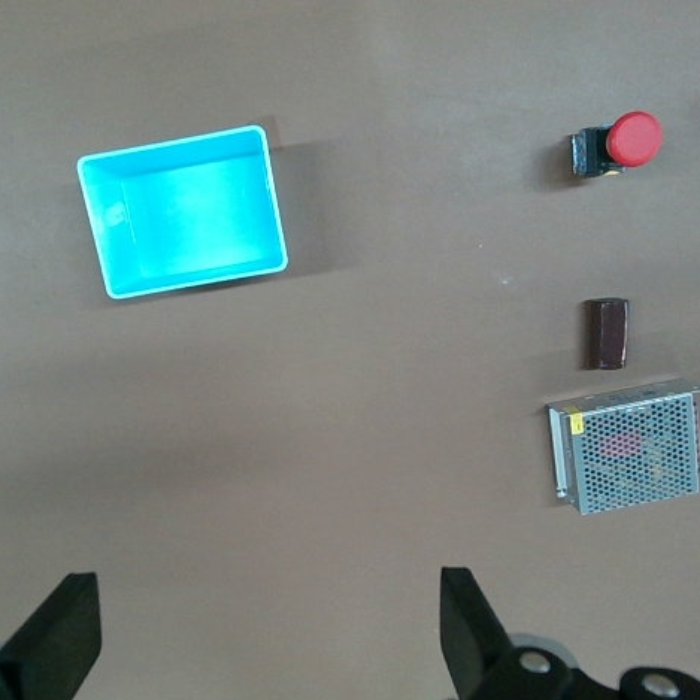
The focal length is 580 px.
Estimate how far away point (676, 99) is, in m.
0.489
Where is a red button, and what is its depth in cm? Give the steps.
Location: (635, 141)
Edges: (617, 121), (653, 157)
Size in the image = sqrt((653 - 617)^2 + (157 - 121)^2) = 51 px
Actual size ≈ 3.8 cm
Depth = focal length * actual size / size in the image = 580 * 3.8 / 51 = 43.2 cm
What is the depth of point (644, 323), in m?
0.530
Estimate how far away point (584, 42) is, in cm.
47.9
